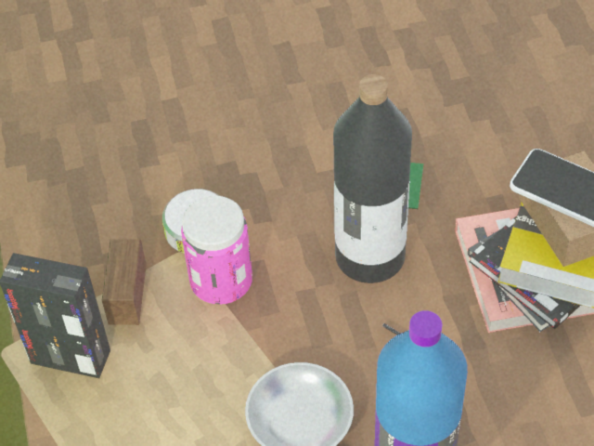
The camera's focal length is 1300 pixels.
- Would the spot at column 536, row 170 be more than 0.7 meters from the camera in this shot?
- Yes.
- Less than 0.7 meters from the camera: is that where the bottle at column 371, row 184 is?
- No.
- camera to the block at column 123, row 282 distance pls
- About 1.56 meters from the camera.
